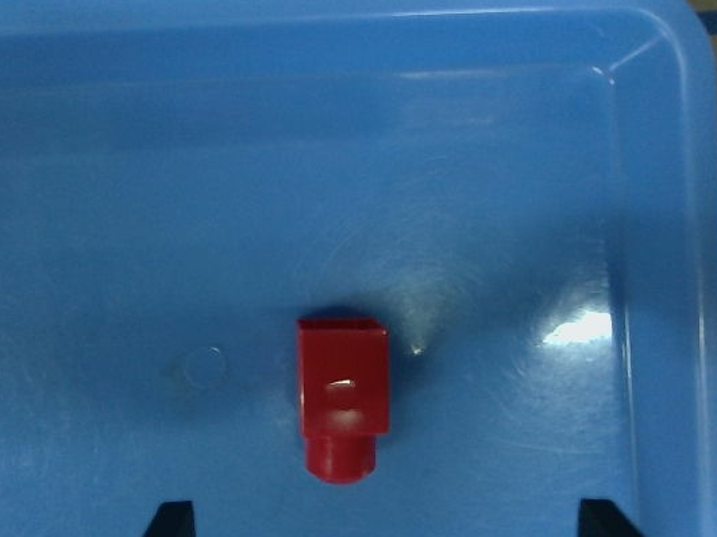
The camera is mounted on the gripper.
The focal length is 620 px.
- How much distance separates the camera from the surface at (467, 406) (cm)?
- around 25.3 centimetres
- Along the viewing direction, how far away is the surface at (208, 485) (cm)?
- around 24.0 centimetres
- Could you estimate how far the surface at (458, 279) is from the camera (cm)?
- around 25.1 centimetres
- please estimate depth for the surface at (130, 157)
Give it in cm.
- around 23.1 centimetres
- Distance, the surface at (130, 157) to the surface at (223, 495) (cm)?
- around 13.5 centimetres
